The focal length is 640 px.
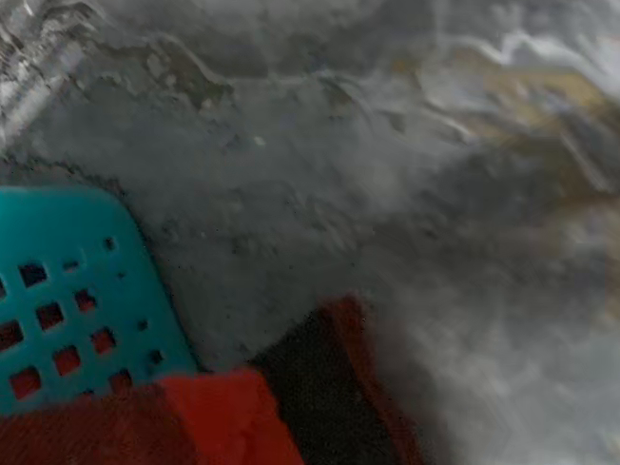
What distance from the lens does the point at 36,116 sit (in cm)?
20.6

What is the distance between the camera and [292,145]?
0.146 meters

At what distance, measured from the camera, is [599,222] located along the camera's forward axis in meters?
0.119

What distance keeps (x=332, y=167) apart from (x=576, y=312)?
1.83 inches

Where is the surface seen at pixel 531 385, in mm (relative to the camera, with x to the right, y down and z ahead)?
(34, 24, 133)

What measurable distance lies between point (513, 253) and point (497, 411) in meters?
0.029

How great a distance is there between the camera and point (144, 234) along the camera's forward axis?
0.613ft

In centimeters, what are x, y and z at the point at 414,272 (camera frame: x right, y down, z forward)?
(1.7, 0.7, 13.9)

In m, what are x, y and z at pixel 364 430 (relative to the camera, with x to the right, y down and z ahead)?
(0.008, 0.037, 0.144)

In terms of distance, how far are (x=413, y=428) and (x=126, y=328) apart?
68 millimetres

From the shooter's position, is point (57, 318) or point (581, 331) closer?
point (581, 331)

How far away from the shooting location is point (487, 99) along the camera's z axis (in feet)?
0.398

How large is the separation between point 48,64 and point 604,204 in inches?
6.03

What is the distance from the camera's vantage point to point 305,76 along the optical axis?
13.9 centimetres

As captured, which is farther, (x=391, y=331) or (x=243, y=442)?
(x=391, y=331)

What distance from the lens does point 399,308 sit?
0.143 m

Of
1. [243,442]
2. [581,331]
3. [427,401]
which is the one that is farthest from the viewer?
[427,401]

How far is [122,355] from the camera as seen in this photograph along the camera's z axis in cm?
15.8

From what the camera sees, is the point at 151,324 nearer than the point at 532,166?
No

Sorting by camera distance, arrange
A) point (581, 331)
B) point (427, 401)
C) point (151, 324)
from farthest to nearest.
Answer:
1. point (151, 324)
2. point (427, 401)
3. point (581, 331)

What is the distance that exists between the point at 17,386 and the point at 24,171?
0.115m

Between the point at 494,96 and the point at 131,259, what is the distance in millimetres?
99

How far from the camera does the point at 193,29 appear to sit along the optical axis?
0.152 m
